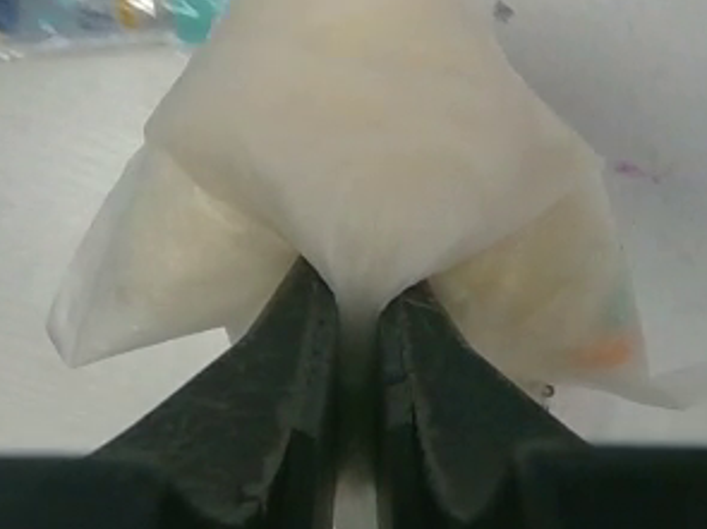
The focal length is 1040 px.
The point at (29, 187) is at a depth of 0.30 m.
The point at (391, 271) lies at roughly 0.12 m from the camera.
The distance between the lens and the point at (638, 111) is 0.27 m.
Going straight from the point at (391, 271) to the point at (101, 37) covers 0.18 m.
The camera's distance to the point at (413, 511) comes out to 0.07 m.
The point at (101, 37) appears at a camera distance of 0.27 m.
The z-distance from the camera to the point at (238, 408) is 0.09 m.
